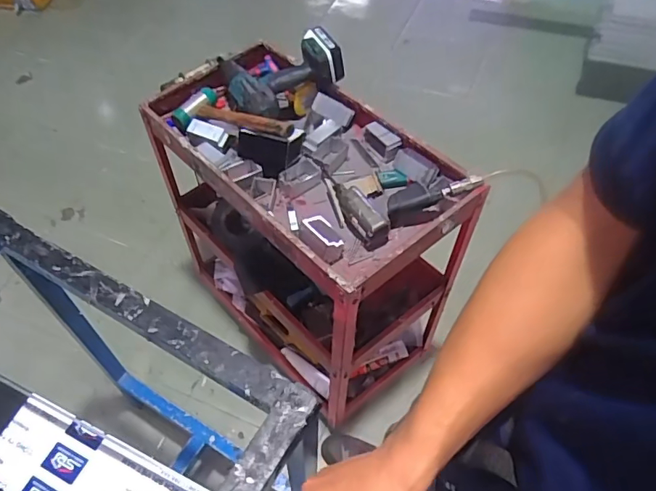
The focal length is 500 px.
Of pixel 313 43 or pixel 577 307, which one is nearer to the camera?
pixel 577 307

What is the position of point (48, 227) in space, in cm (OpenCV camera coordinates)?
(-105.9, -6.9, 180.8)

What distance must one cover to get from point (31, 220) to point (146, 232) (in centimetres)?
44.9

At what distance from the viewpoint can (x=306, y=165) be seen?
103.3 cm

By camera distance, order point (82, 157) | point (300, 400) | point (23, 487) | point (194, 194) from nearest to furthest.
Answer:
point (23, 487) < point (300, 400) < point (194, 194) < point (82, 157)

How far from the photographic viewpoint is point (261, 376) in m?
0.607

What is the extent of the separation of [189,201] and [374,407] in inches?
29.93

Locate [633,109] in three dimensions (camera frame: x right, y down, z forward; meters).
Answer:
(0.172, -0.076, 0.315)

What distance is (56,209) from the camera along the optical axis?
72.42 inches

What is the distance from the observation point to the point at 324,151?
1057 millimetres

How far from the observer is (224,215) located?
1.252 m

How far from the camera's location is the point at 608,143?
333mm

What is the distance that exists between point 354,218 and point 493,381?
0.582 m

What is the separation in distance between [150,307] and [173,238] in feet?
3.865

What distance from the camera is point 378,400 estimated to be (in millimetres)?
1363

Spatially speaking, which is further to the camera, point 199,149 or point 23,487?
point 199,149

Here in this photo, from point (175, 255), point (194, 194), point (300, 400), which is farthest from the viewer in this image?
point (175, 255)

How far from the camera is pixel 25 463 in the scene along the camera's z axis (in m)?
0.479

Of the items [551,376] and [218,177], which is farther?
[218,177]

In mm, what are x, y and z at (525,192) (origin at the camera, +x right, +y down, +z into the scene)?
(534, -138, 1462)

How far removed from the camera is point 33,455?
0.484 meters

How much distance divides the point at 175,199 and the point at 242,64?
0.376 meters

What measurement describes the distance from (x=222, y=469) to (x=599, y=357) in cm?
116.5
